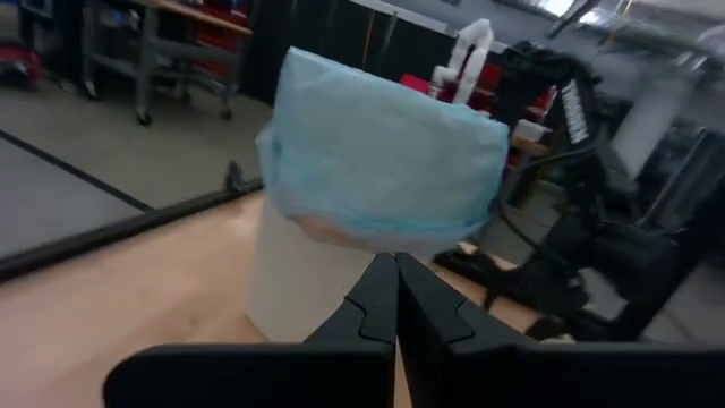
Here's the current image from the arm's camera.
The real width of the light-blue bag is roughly 12.3 cm.
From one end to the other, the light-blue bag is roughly 19.9 cm.
